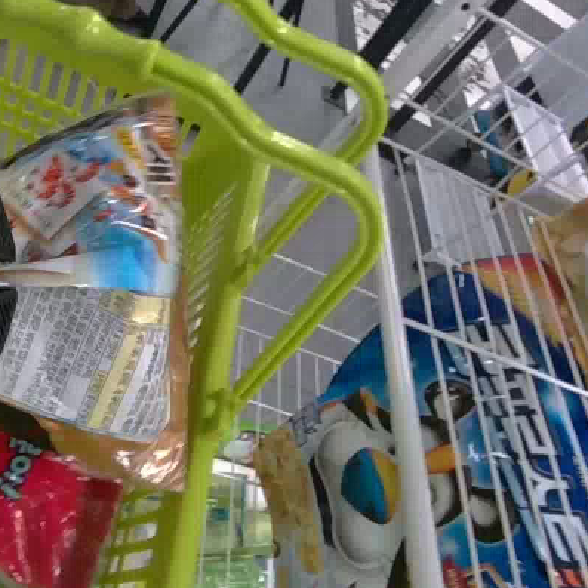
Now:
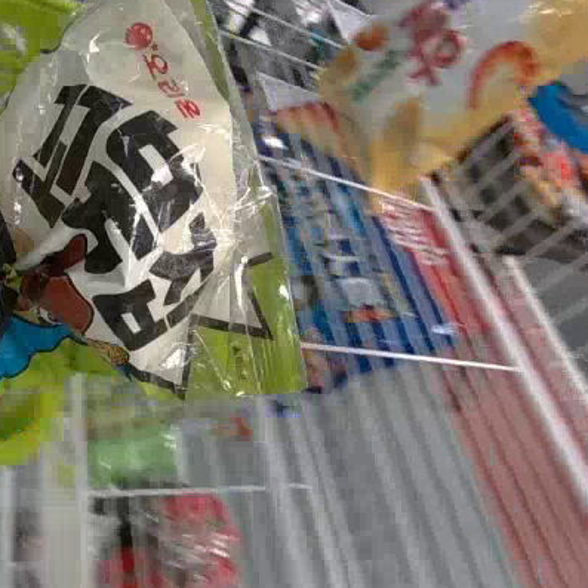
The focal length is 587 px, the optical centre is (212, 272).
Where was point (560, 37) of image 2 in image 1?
out of view
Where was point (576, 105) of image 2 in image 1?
out of view
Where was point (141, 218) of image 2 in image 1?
out of view
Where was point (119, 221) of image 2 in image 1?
out of view
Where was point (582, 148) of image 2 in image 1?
out of view
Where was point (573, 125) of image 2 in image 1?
out of view
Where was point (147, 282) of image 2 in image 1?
out of view
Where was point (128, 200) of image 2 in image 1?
out of view
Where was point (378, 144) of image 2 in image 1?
out of view
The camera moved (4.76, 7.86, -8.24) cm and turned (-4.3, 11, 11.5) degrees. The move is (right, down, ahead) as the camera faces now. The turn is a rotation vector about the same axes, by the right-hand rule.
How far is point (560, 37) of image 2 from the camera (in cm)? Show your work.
Match in image 1: out of view, so can't triangulate
Estimated depth ~ 39.0 cm
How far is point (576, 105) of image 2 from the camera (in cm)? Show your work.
Match in image 1: out of view, so can't triangulate
Estimated depth ~ 151.7 cm
